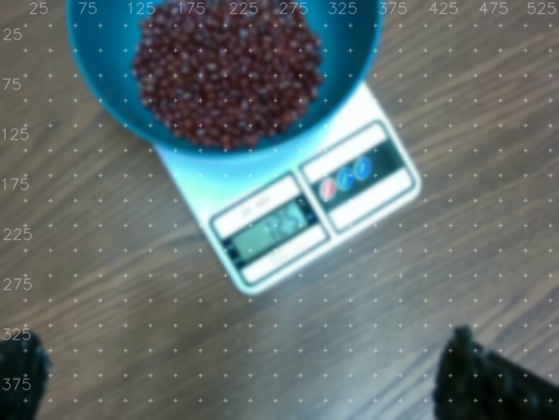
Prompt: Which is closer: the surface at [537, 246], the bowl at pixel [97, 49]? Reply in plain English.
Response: Of the surface at [537, 246] and the bowl at pixel [97, 49], the camera is closer to the bowl at pixel [97, 49].

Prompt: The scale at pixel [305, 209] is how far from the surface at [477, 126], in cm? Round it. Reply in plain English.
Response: The estimated distance from the scale at pixel [305, 209] to the surface at [477, 126] is 15 cm.

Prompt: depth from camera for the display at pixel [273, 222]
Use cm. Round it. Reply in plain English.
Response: The display at pixel [273, 222] lies at roughly 29 cm from the camera.

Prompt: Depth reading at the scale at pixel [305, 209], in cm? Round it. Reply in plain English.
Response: The scale at pixel [305, 209] is at a depth of 30 cm.

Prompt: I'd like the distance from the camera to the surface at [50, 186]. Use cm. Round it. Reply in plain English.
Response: From the look of it, the surface at [50, 186] is 30 cm from the camera.

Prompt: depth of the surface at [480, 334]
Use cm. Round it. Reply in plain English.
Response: The surface at [480, 334] appears at a camera distance of 32 cm.

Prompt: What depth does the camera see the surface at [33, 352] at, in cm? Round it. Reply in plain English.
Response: The picture puts the surface at [33, 352] at a depth of 9 cm.

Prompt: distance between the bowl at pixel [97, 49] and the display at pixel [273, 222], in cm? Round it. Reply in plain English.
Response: Measured in 3D, the distance from the bowl at pixel [97, 49] to the display at pixel [273, 222] is 16 cm.

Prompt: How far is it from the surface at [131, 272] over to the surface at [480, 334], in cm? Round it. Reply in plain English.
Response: The distance from the surface at [131, 272] to the surface at [480, 334] is 26 cm.

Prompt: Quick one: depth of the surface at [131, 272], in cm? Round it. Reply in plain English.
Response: From the viewpoint of this photo, the surface at [131, 272] is 30 cm away.

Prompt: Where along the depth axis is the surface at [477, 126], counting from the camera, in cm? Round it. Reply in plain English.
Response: From the viewpoint of this photo, the surface at [477, 126] is 33 cm away.

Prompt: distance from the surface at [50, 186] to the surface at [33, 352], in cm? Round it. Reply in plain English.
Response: The distance from the surface at [50, 186] to the surface at [33, 352] is 25 cm.

